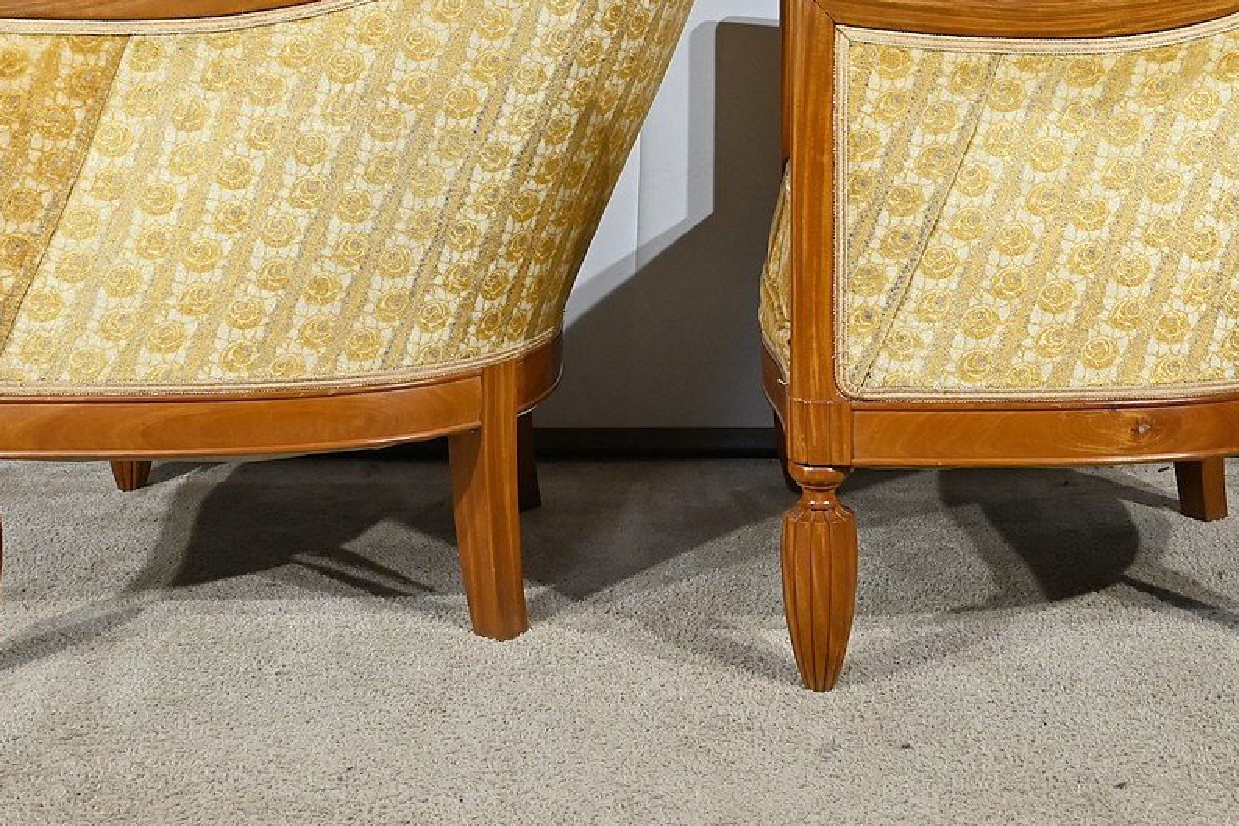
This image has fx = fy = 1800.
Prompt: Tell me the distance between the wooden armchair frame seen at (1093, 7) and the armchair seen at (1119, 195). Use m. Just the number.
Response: 0.16

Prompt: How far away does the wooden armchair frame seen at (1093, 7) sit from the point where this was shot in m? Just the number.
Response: 1.50

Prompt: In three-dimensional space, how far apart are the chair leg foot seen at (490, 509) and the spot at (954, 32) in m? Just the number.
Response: 0.61

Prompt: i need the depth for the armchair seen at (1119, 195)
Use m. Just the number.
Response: 1.53

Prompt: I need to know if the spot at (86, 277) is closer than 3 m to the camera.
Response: yes

